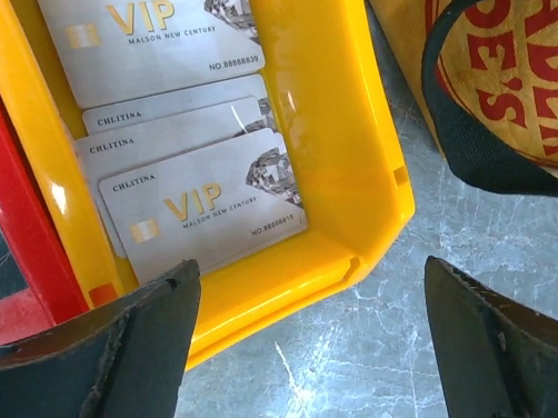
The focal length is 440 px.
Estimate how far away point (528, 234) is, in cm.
34.0
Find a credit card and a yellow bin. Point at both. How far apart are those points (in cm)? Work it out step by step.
Credit card: pixel (215, 203), depth ≈ 20.9 cm
Yellow bin: pixel (321, 76), depth ≈ 18.5 cm
Offset in the image plane ≈ 7.4 cm
Depth offset = 20.9 − 18.5 = 2.4 cm
Straight-line distance = √(offset in the image plane² + depth offset²) = √(7.4² + 2.4²) = 7.8 cm
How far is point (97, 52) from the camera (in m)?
0.18
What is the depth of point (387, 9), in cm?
23.5
